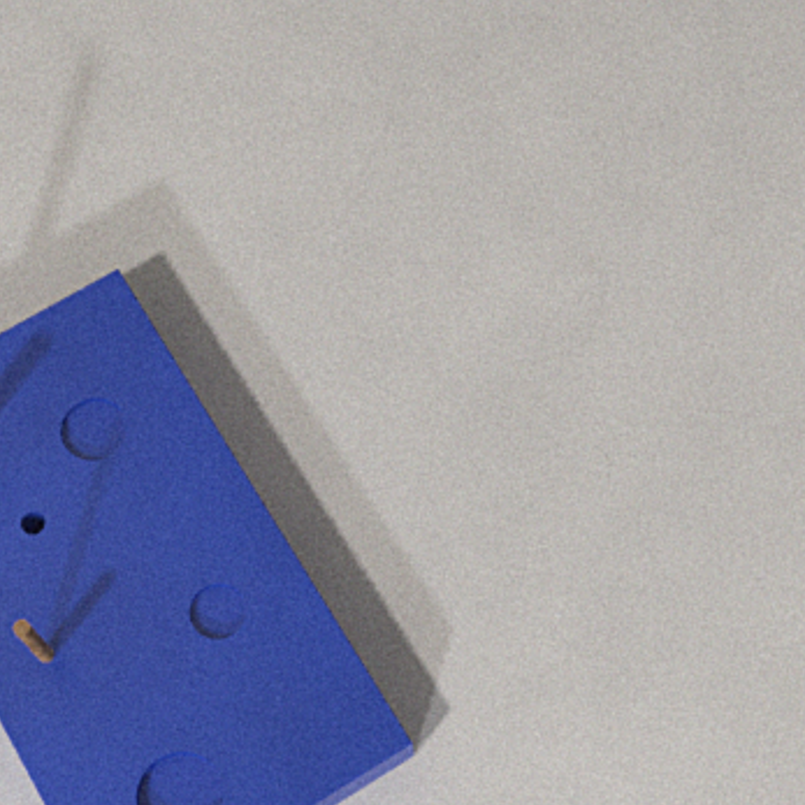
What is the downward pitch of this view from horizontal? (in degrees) 69
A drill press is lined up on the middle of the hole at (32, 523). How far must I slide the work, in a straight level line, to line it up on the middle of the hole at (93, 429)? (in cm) 3.6
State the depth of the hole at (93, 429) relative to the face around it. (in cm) 0.3
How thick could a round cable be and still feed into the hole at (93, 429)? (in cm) 2.1
